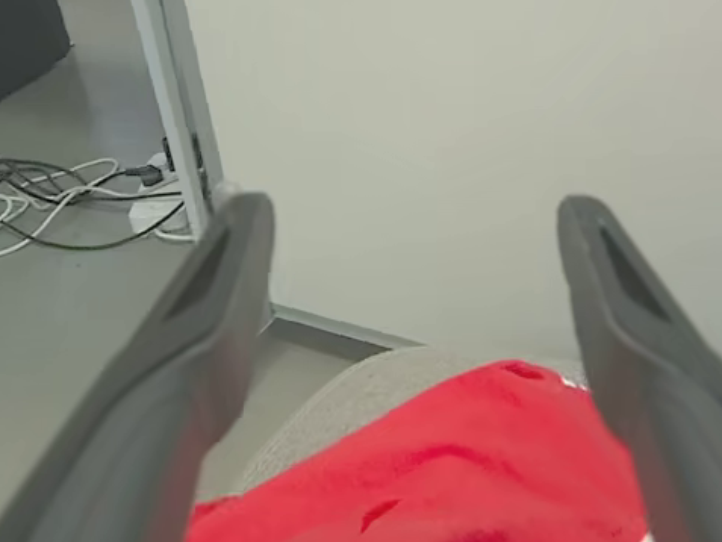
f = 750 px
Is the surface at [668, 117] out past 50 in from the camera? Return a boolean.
False
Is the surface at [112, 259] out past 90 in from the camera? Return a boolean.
False
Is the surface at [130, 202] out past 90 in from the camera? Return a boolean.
False
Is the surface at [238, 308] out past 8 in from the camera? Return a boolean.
False
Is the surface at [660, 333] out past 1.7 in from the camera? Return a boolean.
True
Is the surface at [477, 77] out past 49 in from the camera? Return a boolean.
False
